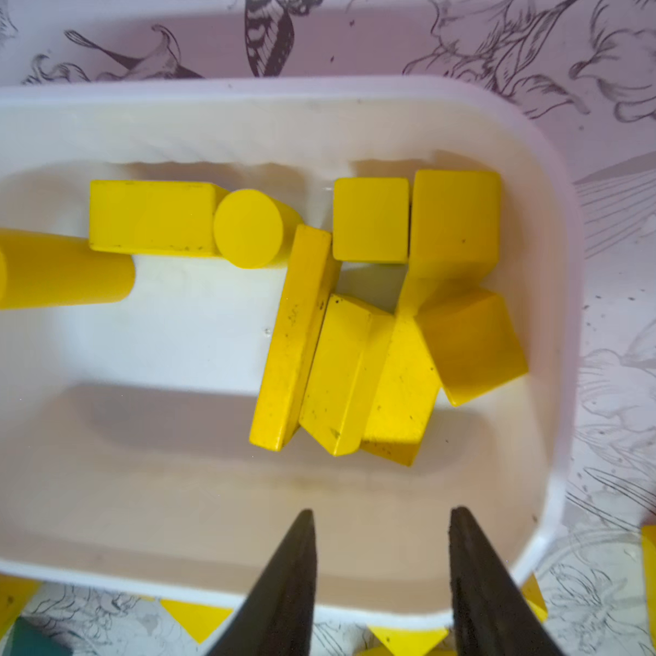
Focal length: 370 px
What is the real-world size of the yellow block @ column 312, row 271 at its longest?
9.0 centimetres
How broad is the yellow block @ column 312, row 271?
1.9 centimetres
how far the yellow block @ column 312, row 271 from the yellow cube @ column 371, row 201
3.5 centimetres
